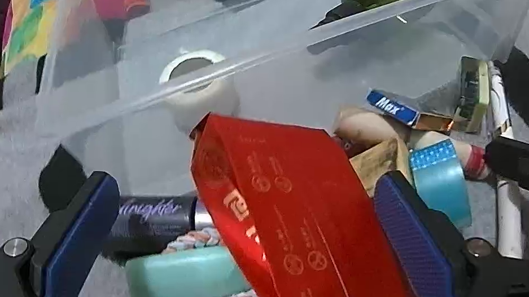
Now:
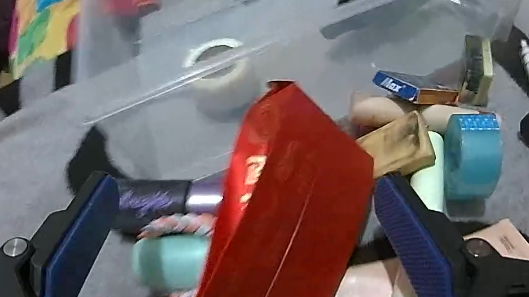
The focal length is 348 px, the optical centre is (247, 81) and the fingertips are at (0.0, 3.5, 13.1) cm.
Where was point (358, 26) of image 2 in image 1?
[348, 41]
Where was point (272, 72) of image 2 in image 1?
[254, 89]
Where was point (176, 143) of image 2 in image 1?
[147, 161]
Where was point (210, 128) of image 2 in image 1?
[185, 146]
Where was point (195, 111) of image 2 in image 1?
[172, 127]
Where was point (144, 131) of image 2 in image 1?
[118, 145]
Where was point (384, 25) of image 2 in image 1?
[376, 41]
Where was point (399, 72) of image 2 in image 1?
[395, 93]
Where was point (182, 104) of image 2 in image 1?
[160, 118]
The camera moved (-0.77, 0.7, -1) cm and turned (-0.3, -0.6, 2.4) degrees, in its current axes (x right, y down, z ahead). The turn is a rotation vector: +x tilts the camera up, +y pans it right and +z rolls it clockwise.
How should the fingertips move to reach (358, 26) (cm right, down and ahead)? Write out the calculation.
Match in image 1: (348, 41)
Lens distortion: too large to triangulate
Estimated depth: about 13.9 cm
Right of the camera: about 4.7 cm
Down from the camera: about -2.3 cm
From the fingertips = (right, down, depth) - fingertips = (4.7, -2.3, 13.9) - (0.0, 3.5, 13.1) = (4.7, -5.8, 0.8) cm
Between the fingers? no
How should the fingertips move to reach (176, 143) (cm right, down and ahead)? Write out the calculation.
Match in image 1: (147, 161)
Lens distortion: too large to triangulate
Estimated depth: about 14.9 cm
Right of the camera = (x - centre x) * depth / focal length = (176 - 247) * 14.9 / 348 = -3.0 cm
Down from the camera = (y - centre y) * depth / focal length = (143 - 81) * 14.9 / 348 = 2.7 cm
From the fingertips = (right, down, depth) - fingertips = (-3.0, 2.7, 14.9) - (0.0, 3.5, 13.1) = (-3.0, -0.8, 1.8) cm
Between the fingers? no
